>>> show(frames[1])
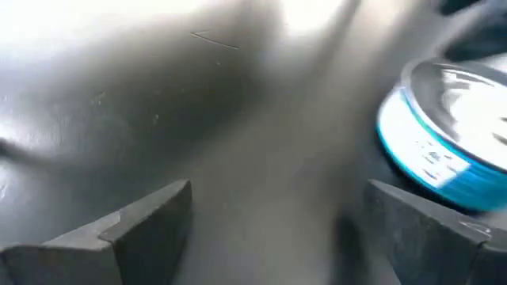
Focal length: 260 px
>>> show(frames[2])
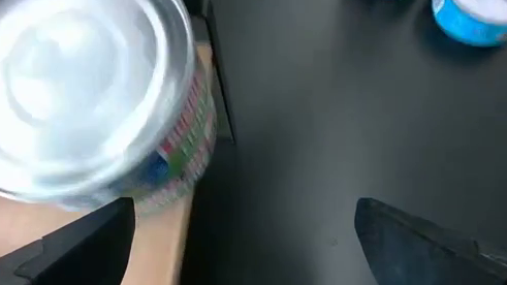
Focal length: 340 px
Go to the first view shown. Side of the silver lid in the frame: right.
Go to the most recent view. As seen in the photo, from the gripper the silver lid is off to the left.
